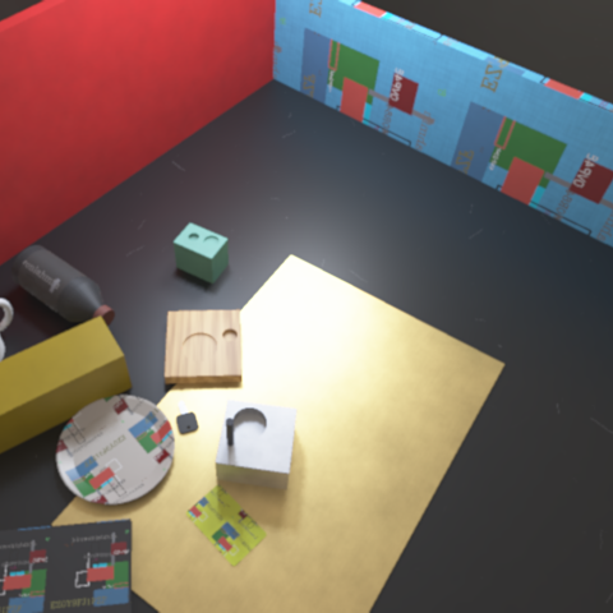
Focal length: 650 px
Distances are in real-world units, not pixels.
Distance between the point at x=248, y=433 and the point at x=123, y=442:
6.4 inches
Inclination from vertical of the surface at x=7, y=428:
0°
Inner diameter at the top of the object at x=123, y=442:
5.6 inches
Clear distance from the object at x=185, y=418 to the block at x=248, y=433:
1.4 inches
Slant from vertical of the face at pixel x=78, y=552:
90°
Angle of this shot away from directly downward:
38°
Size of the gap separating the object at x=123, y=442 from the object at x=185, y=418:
0.4 inches
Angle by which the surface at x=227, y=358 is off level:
0°
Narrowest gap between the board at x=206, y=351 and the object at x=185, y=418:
1.2 inches
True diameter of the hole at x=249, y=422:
1.7 inches
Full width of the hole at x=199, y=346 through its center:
1.9 inches
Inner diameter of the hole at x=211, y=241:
0.9 inches
